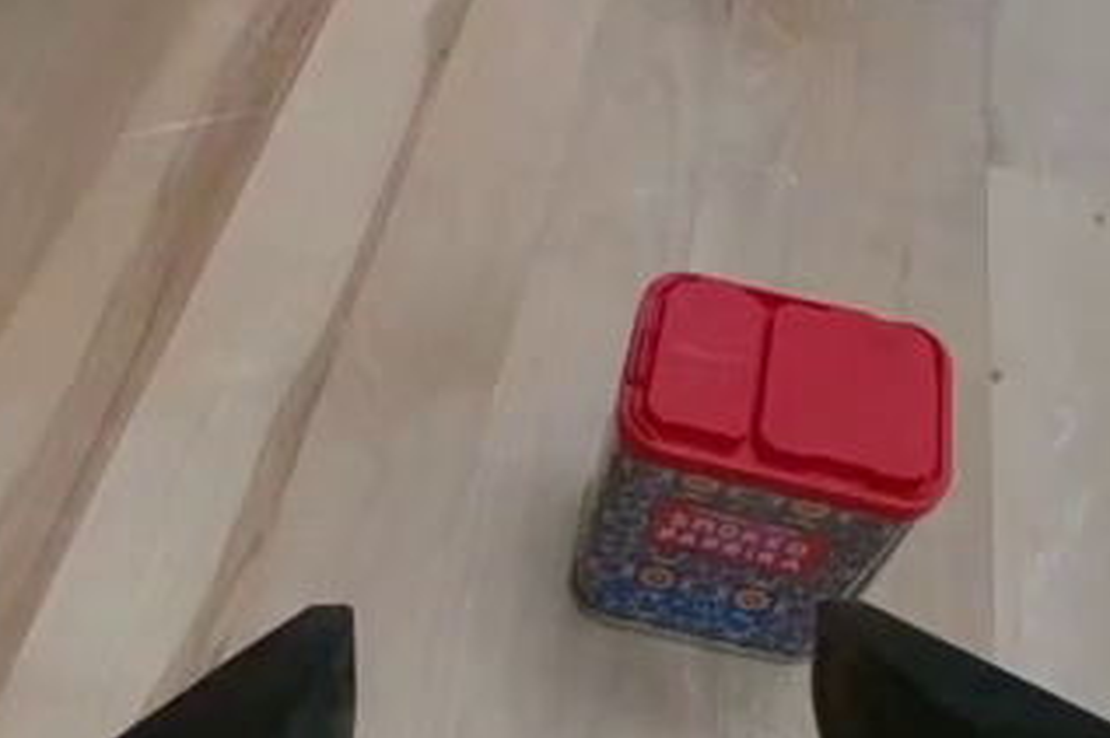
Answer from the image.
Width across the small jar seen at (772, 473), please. 0.061 meters
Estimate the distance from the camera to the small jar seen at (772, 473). 0.219 meters
